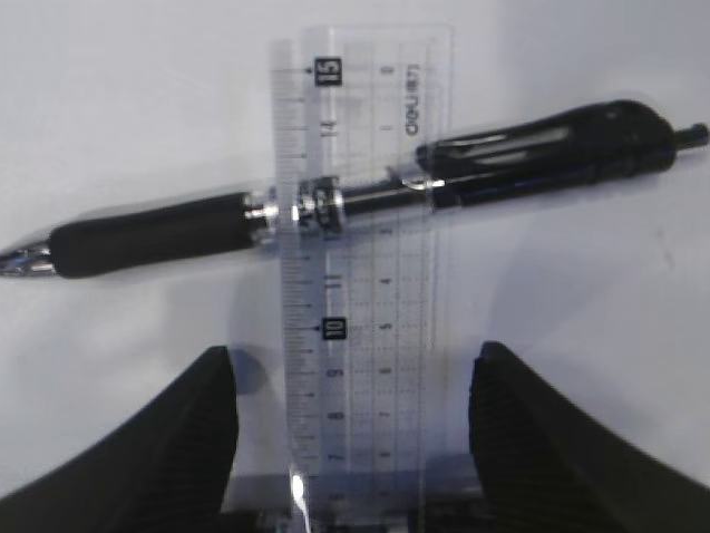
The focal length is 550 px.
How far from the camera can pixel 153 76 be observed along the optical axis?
0.353ft

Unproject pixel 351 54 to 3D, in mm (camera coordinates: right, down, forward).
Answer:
(-1, -42, 108)

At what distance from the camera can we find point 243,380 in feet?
0.416

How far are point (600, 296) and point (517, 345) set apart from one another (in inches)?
0.84

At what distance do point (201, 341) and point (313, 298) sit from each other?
0.029 meters

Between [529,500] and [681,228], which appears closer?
[529,500]

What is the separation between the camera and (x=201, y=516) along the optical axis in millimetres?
96

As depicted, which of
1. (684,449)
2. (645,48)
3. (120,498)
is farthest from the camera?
(684,449)

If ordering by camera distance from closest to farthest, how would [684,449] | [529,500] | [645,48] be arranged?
[529,500]
[645,48]
[684,449]

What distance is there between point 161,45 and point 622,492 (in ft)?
0.350

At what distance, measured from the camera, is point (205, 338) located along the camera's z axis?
0.405 ft

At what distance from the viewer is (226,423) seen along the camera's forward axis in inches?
4.33

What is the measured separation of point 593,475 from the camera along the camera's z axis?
2.83 inches

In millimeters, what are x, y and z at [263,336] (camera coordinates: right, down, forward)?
(-21, 16, 124)

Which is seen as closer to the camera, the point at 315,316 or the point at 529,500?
the point at 529,500

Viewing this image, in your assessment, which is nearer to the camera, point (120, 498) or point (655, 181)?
point (120, 498)

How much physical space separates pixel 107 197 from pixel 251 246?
0.032 metres

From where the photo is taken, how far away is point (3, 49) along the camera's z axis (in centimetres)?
10.5

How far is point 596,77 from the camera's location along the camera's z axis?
11.1 cm

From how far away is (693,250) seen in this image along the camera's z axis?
12.3cm

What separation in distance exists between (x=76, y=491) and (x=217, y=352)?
46 millimetres

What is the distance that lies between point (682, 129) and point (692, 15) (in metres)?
0.023

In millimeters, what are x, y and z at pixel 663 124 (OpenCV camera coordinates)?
(60, -28, 107)
